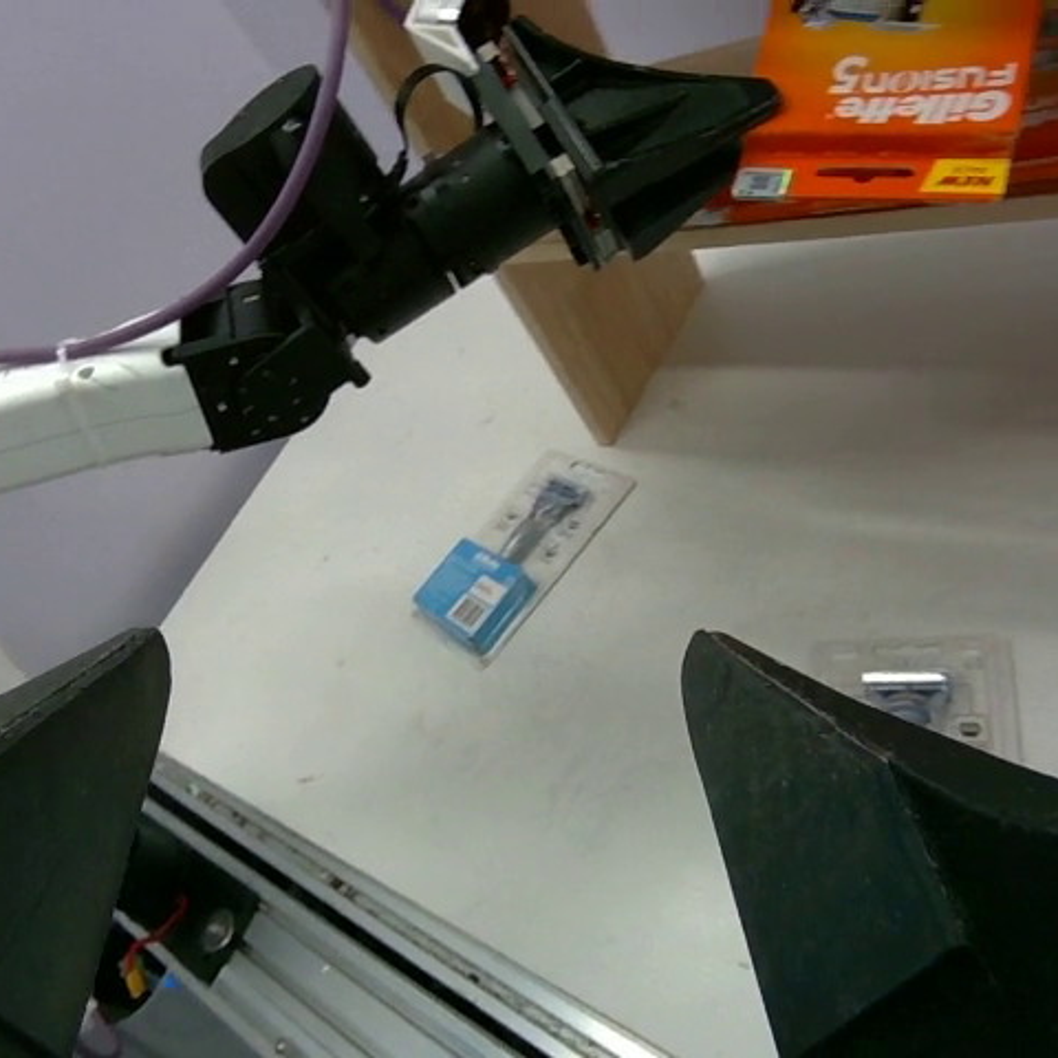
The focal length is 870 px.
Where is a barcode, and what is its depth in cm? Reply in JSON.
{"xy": [754, 181], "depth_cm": 35.9}
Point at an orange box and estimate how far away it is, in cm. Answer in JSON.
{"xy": [902, 89], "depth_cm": 33.6}
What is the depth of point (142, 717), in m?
0.137
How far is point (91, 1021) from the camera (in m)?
0.655
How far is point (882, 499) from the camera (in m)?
0.564
